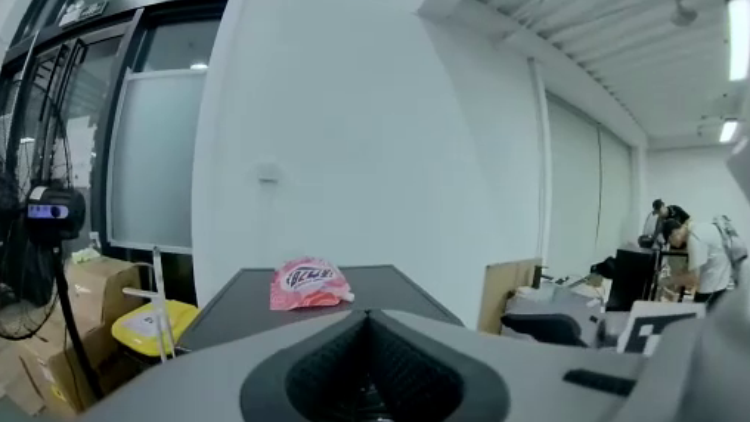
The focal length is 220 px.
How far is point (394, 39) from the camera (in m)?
1.146
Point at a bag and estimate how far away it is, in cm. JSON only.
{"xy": [307, 285], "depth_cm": 56.7}
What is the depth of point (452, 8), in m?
1.122
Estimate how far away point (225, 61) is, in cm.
90.8
